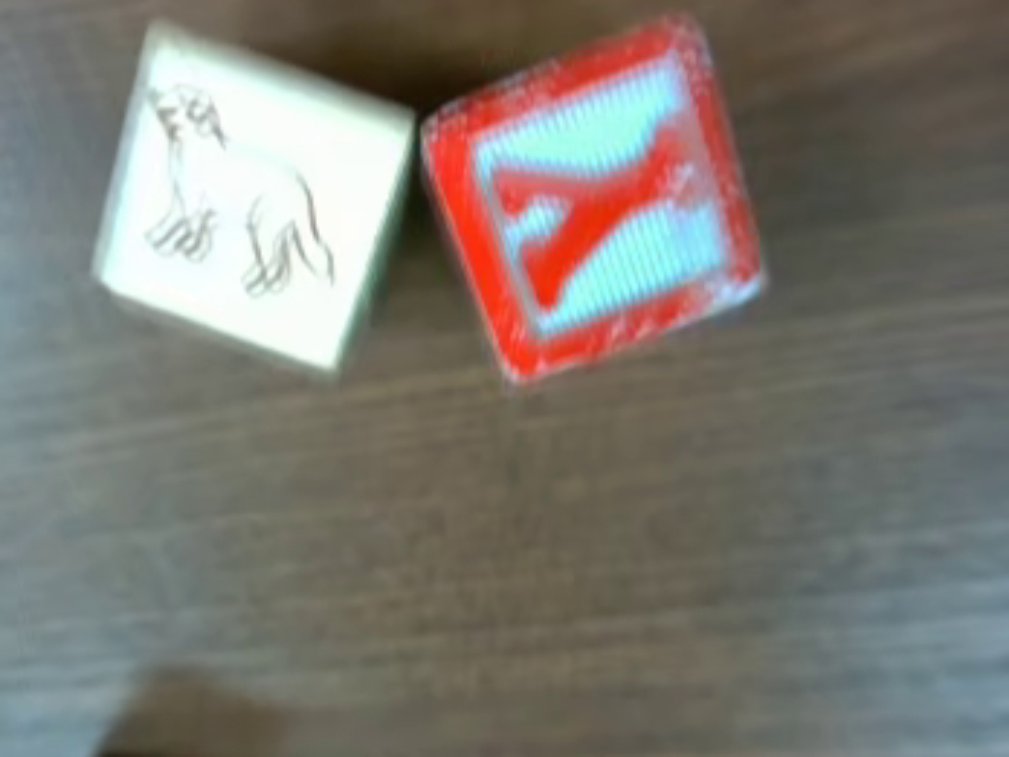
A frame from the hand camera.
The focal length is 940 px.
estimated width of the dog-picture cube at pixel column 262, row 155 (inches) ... 1.2
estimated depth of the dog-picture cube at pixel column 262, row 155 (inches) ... 4.1
